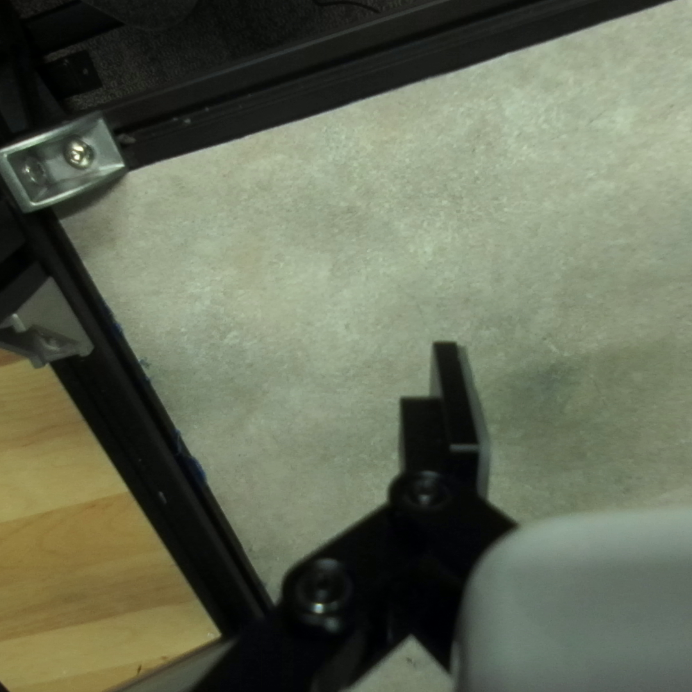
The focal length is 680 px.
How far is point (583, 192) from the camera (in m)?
0.230
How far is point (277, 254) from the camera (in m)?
0.238
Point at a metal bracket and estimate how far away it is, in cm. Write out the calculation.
Pixel: (62, 162)
Edges: (7, 184), (115, 142)
Size in pixels = √((115 − 7)² + (184 − 142)²) = 116 px
Real size ≈ 3.4 cm
Distance from the camera = focal length × real size ÷ size in pixels = 680 × 3.4 ÷ 116 = 19.9 cm
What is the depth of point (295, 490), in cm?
29.3
